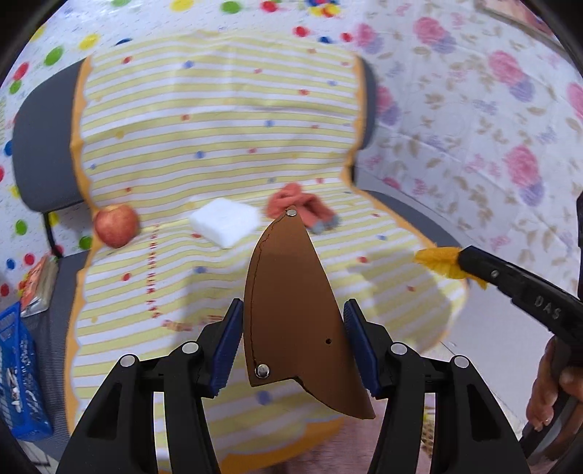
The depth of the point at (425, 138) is 528 mm.
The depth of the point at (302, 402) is 165 mm.
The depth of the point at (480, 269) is 126 mm.
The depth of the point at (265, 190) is 451 mm.
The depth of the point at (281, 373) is 93 mm.
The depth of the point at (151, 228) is 339 mm.
